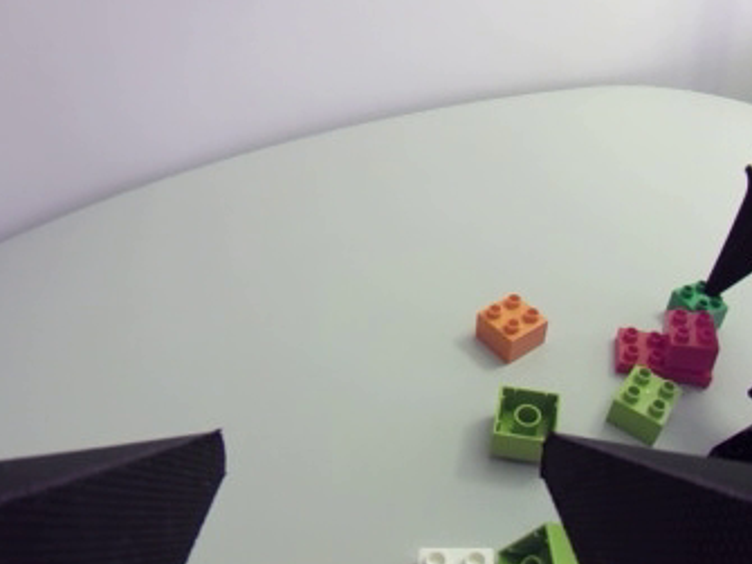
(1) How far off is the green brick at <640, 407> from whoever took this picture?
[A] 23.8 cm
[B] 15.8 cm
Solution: [A]
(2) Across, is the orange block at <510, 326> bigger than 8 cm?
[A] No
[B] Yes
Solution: [A]
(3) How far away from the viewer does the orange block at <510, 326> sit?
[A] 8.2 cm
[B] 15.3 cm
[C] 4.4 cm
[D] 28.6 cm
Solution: [D]
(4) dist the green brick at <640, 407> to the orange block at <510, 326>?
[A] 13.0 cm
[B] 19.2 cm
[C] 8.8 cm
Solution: [C]
